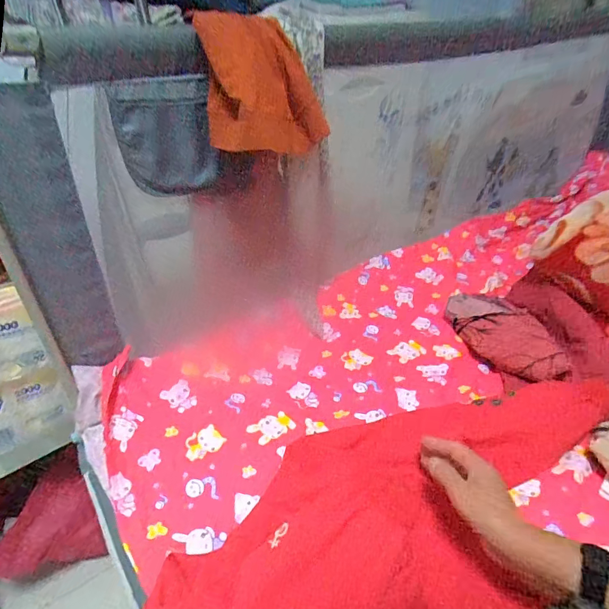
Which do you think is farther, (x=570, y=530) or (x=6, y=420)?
(x=6, y=420)

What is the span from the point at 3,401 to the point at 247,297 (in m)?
0.454

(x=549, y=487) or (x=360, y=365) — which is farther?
(x=360, y=365)

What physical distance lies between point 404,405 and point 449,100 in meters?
0.673

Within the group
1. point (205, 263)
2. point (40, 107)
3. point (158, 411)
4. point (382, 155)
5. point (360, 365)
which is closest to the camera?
point (40, 107)

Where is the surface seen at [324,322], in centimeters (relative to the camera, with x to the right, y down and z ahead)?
(3.9, 3.4, 80.8)

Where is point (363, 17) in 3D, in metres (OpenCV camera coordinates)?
(0.146, -0.708, 1.034)

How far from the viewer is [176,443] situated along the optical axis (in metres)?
0.591

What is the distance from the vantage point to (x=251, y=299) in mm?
895

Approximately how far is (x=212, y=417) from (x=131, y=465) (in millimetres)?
123

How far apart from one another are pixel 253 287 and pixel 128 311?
253mm

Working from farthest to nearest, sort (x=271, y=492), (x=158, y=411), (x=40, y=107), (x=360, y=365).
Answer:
(x=360, y=365), (x=158, y=411), (x=271, y=492), (x=40, y=107)

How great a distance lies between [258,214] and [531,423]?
54.8cm

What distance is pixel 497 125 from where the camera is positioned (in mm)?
1027

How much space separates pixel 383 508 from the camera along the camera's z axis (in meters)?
0.511

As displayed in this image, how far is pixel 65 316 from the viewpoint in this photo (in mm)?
565

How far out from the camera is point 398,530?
1.614ft

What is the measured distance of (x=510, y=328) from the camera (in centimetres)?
72.1

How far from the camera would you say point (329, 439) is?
59.7cm

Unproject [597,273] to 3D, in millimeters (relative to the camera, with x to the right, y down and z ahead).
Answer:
(450, -48, 646)

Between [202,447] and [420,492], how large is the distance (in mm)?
297

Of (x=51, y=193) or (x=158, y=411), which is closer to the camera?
(x=51, y=193)

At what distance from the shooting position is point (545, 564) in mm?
370
